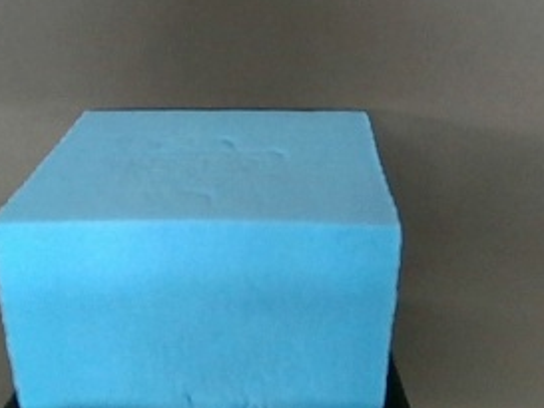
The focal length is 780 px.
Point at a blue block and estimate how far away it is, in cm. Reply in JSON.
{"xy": [200, 263], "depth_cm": 12.4}
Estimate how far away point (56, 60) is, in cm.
17.2
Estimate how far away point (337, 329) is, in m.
0.13
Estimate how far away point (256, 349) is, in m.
0.13
